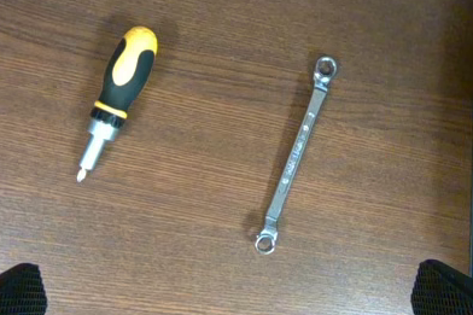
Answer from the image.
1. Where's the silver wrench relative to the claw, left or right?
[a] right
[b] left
a
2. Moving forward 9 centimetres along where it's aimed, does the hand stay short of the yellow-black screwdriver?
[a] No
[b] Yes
b
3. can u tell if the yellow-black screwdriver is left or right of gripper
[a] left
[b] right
a
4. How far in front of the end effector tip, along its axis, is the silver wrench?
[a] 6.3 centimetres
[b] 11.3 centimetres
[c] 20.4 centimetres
c
